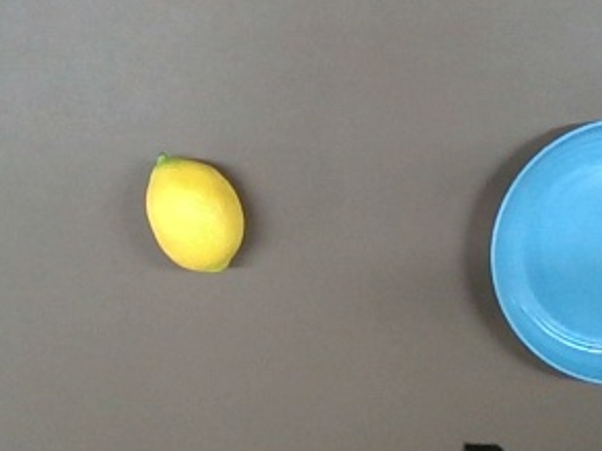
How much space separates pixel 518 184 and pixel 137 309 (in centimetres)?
30.3

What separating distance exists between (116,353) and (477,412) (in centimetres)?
28.4

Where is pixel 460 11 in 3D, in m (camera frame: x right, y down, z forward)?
(0.119, -0.160, 0.589)

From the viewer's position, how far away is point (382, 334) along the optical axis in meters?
0.62

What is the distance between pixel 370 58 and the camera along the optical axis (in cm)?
59.4

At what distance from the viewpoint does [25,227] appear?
2.009 ft

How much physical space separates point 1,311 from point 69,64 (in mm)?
200

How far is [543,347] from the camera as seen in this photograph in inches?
23.49

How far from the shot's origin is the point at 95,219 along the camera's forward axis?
612 mm

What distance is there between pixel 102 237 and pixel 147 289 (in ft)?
0.17

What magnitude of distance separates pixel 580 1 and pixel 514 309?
0.23m

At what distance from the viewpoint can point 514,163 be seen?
1.983 ft

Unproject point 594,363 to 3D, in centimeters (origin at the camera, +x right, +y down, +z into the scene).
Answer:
(21.6, 10.1, 59.9)

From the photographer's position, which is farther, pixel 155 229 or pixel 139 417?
pixel 139 417

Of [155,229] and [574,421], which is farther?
[574,421]

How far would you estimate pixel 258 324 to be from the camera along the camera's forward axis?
623 millimetres

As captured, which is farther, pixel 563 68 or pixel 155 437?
pixel 155 437

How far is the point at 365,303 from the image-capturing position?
24.40 inches

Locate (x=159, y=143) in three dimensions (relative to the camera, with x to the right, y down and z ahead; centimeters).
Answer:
(-10.8, -6.3, 60.3)

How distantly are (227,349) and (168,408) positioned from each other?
0.222 ft

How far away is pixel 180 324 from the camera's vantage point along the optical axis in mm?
623
